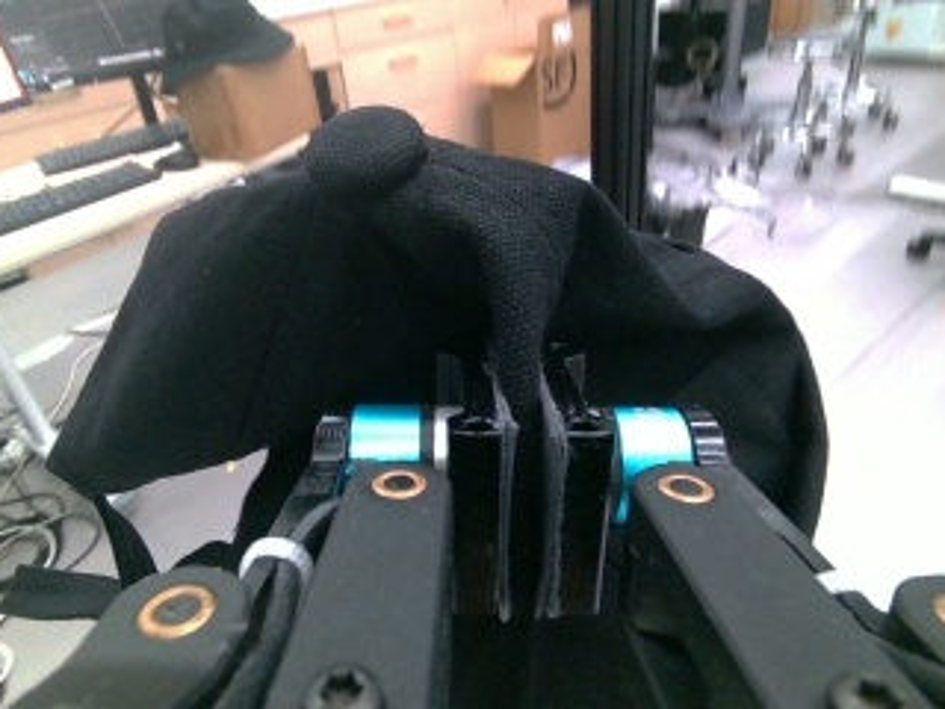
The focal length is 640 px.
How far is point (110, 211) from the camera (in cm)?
114.8
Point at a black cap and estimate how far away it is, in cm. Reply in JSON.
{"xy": [220, 33], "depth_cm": 123.8}
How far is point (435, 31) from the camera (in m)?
2.69
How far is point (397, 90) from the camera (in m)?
2.67
